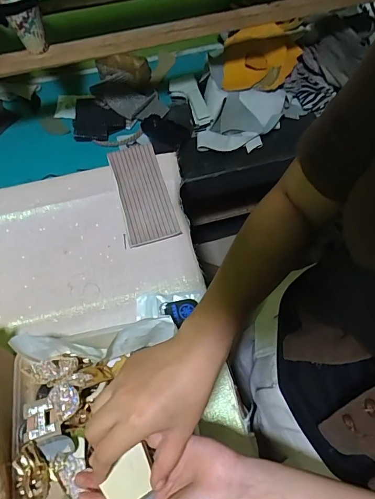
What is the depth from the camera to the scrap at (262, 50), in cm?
84.0
